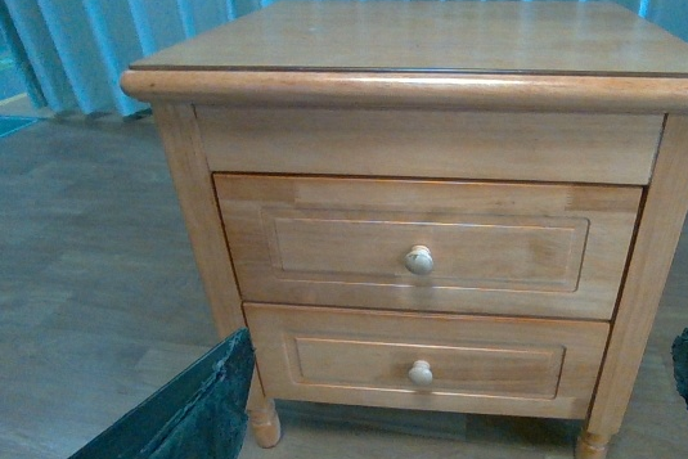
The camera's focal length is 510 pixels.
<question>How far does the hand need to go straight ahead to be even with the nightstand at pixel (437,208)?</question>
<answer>31.9 cm</answer>
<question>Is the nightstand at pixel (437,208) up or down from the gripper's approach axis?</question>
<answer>down</answer>
